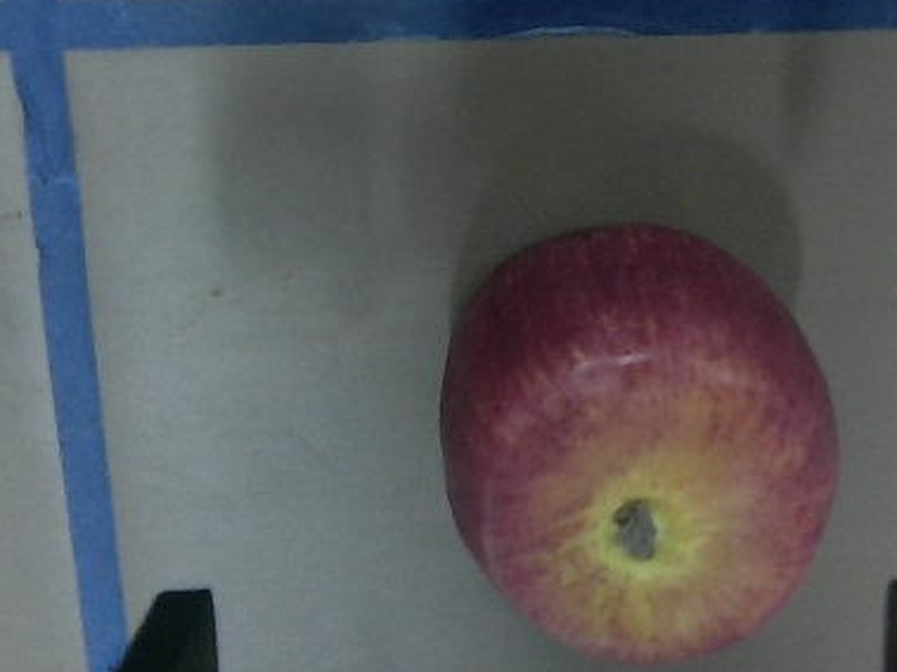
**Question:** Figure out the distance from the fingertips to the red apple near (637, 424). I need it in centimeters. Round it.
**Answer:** 4

